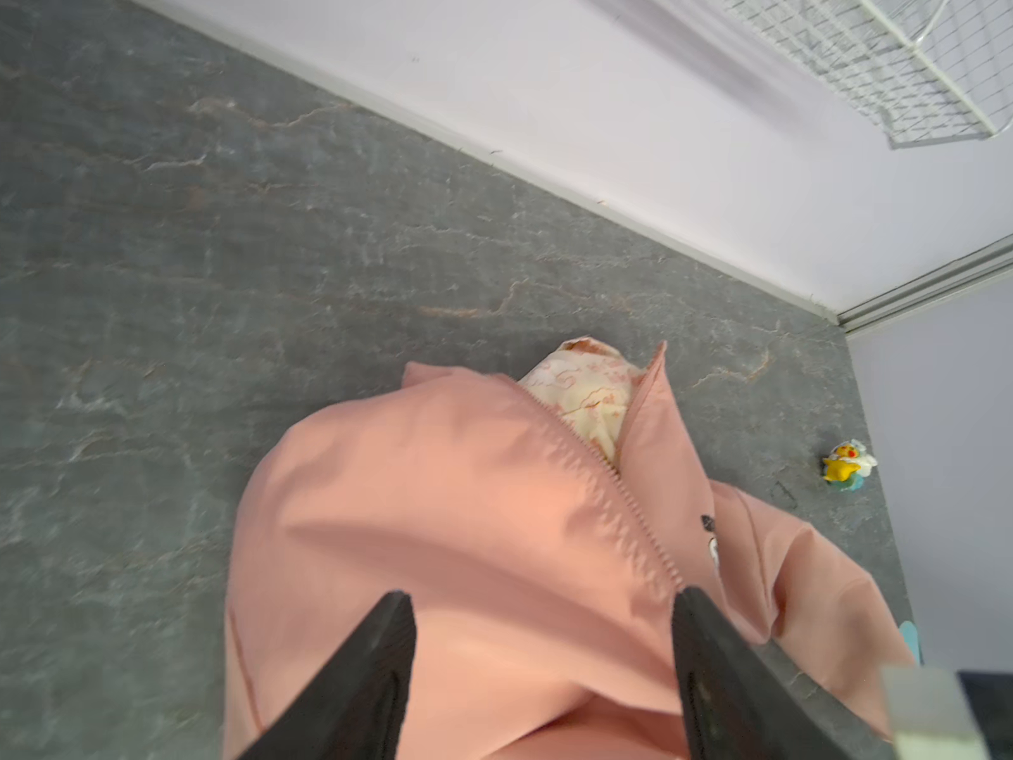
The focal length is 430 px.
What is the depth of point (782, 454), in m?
0.556
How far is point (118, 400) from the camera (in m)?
0.275
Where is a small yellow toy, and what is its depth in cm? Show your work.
Location: (851, 465)
Opposite edges: (831, 483), (865, 450)
Size in pixels = √((865 − 831)² + (483 − 450)²) = 47 px
True size ≈ 6.1 cm
Distance = focal length × true size ÷ size in pixels = 430 × 6.1 ÷ 47 = 55.8 cm
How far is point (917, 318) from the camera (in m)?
0.683
